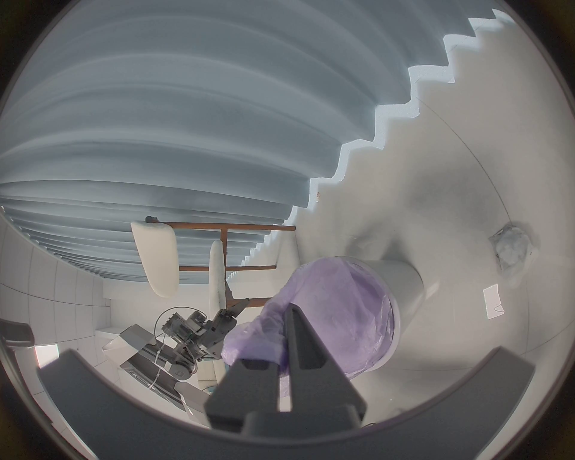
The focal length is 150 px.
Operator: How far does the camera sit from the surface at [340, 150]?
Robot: 54.3 cm.
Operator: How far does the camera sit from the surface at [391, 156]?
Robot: 38.4 cm.
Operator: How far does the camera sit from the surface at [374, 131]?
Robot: 41.6 cm.
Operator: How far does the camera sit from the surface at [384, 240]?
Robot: 41.8 cm.
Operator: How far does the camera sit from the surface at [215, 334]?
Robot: 27.2 cm.
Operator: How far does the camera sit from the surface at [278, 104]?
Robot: 38.1 cm.
